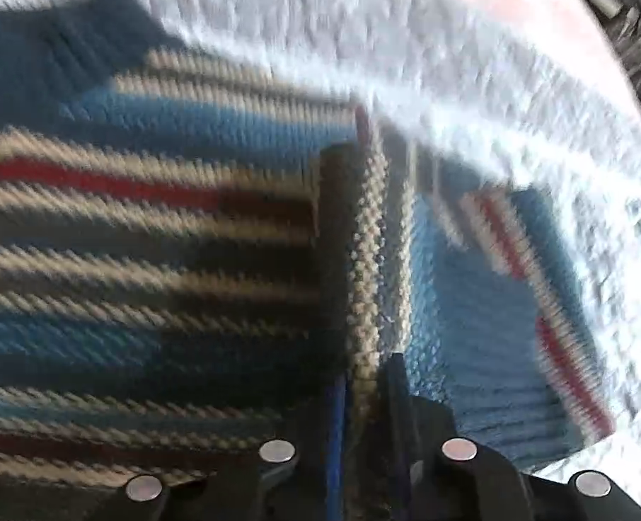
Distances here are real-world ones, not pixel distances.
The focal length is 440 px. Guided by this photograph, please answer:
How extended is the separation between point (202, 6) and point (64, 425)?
0.728ft

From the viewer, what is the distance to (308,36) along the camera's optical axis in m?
0.240

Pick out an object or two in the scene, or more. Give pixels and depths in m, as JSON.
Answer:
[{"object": "striped sweater", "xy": [32, 269], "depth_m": 0.130}]

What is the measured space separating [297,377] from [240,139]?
0.102m

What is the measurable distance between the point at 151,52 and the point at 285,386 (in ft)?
0.511

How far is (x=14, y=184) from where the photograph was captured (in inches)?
5.27

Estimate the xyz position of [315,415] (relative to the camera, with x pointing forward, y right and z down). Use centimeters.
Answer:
(9.4, -0.2, 3.5)

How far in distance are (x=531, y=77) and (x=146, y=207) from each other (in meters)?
0.364

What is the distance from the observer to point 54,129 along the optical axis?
146 mm

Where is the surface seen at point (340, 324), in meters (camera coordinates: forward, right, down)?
(0.129, 0.006, 0.019)

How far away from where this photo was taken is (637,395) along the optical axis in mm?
280

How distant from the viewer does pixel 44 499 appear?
0.107m

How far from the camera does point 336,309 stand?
13.3 centimetres

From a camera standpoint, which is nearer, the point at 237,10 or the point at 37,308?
the point at 37,308

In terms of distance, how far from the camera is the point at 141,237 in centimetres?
15.2

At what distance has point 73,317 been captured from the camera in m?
0.133

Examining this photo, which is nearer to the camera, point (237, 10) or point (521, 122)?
point (237, 10)
